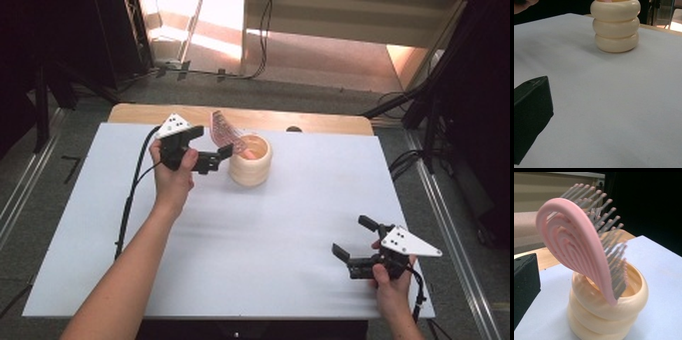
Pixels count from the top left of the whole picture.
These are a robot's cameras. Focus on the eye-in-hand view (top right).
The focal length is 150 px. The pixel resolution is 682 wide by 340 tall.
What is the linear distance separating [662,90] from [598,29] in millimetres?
182

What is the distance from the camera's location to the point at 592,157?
14.9 cm

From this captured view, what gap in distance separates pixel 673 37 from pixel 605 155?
0.358 metres

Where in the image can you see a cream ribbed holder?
[616,26]

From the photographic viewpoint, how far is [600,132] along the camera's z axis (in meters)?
0.172

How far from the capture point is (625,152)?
147mm

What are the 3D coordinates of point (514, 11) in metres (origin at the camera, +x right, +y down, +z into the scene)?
(-0.168, -0.147, 0.329)

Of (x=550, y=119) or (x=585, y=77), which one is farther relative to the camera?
(x=585, y=77)

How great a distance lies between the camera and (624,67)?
0.279m

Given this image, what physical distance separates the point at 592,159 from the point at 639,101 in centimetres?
9.6

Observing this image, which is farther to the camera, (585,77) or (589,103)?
(585,77)

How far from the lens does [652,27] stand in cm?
50.8

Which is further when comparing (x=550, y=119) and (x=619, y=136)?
(x=550, y=119)

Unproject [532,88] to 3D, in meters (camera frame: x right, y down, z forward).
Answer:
(-0.031, 0.002, 0.077)

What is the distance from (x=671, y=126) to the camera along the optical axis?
0.164m

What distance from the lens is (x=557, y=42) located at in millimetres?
410

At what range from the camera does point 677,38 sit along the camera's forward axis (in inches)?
14.56

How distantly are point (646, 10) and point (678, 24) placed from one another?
1.744 meters
